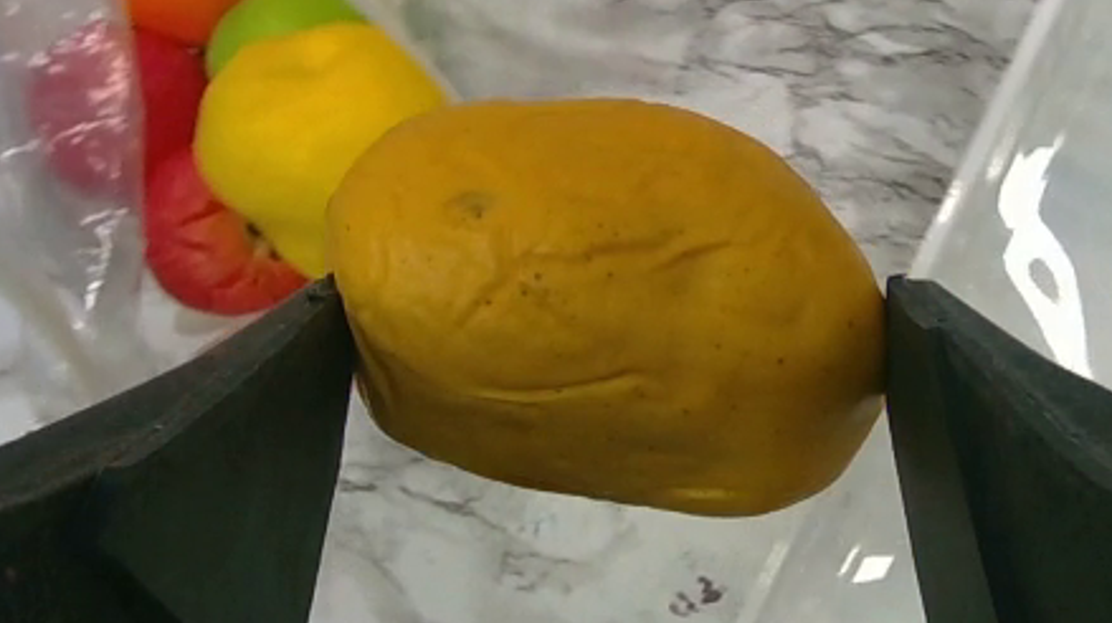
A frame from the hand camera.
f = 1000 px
Query: Check whether the width of the orange-brown fruit near (606, 282) is under 11 cm. (Y/N)
Result: Y
Query: What's the camera's distance to the orange-brown fruit near (606, 282)?
Result: 12.7 cm
